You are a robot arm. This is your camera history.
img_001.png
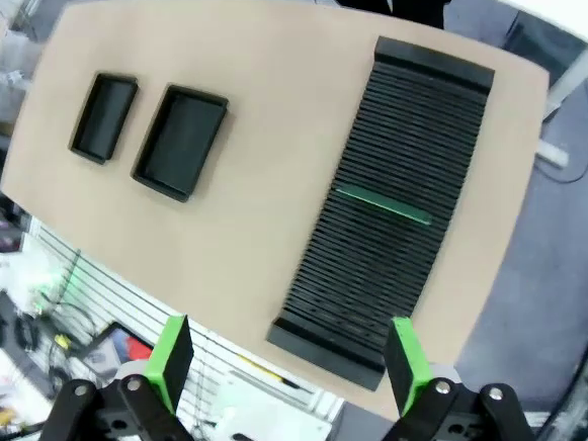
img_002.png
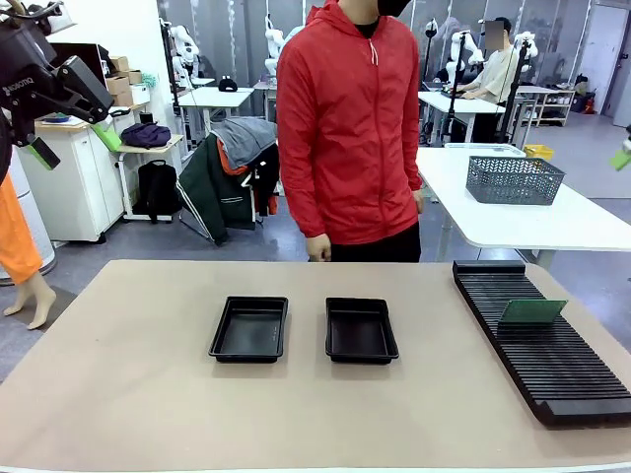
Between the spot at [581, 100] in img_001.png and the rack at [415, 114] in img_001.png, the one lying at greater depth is the spot at [581, 100] in img_001.png.
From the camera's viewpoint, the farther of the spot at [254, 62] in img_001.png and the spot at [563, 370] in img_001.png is the spot at [563, 370] in img_001.png.
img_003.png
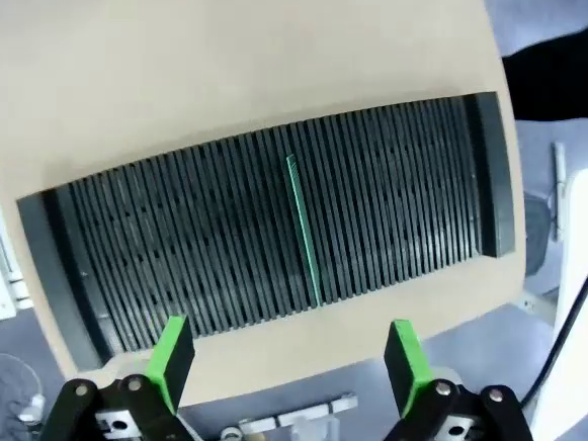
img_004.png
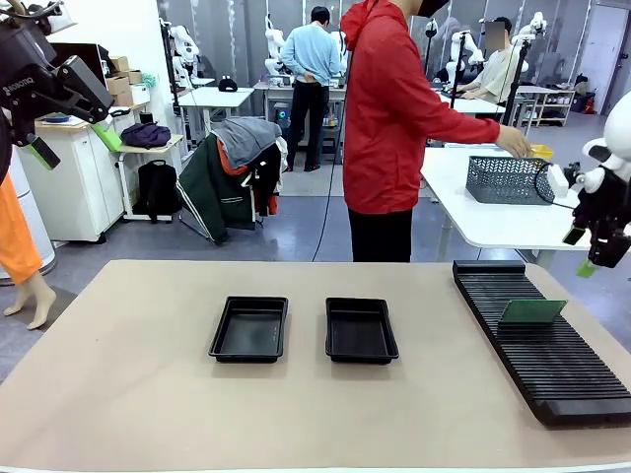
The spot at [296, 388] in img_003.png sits 55.2 inches from the camera.
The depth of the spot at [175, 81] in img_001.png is 25.0 inches.
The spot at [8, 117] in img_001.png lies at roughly 62.0 inches from the camera.
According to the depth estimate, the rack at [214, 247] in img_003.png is 12.5 inches from the camera.
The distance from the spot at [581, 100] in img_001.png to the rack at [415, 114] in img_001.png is 51.0 inches.
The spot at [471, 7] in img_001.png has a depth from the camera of 50.6 inches.
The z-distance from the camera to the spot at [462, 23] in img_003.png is 13.9 inches.
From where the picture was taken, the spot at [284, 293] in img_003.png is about 13.4 inches away.
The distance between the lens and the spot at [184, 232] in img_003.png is 12.3 inches.
